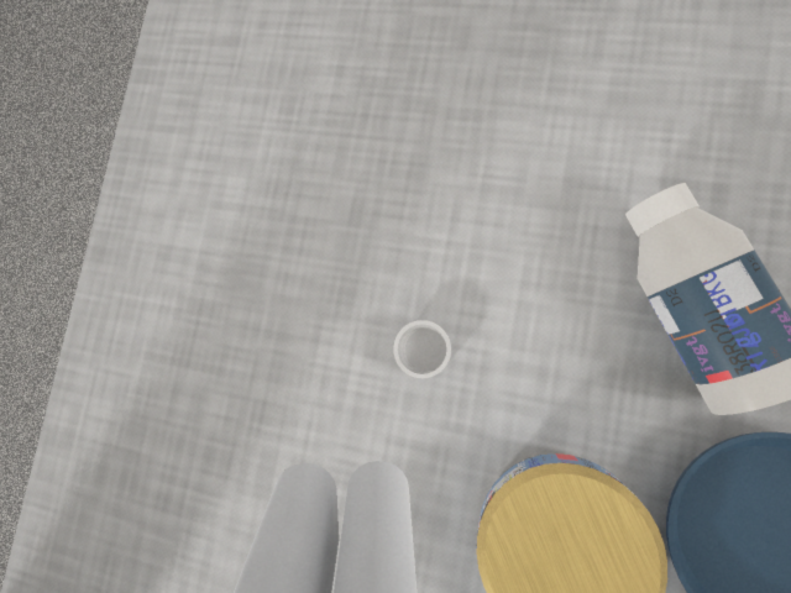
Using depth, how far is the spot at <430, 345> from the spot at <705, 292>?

0.138 m

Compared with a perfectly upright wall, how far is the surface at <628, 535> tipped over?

90°

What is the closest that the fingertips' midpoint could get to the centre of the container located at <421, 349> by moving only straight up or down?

0.039 m

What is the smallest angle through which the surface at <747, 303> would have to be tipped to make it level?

4°

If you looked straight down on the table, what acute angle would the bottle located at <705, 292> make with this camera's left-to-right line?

66°

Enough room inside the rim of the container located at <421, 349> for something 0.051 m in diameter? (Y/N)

N

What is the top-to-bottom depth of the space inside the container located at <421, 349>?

0.014 m

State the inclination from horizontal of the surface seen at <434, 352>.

0°

